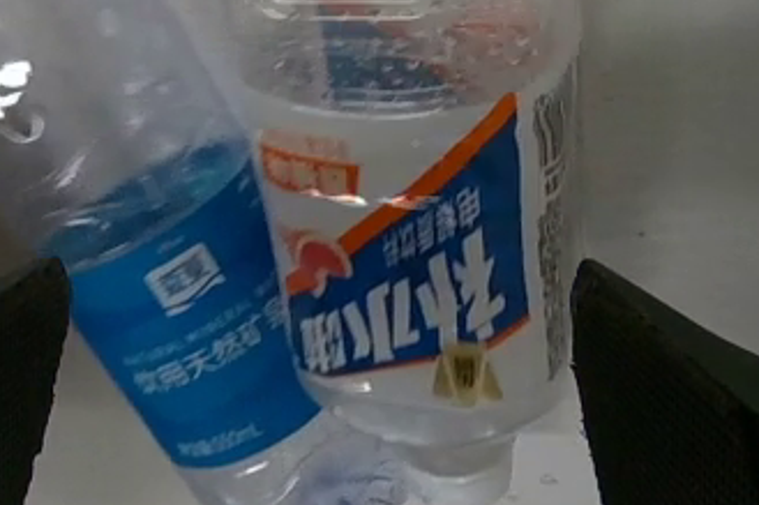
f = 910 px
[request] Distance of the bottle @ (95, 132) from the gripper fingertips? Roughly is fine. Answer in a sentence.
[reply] The fingertips are 86 millimeters from the bottle @ (95, 132).
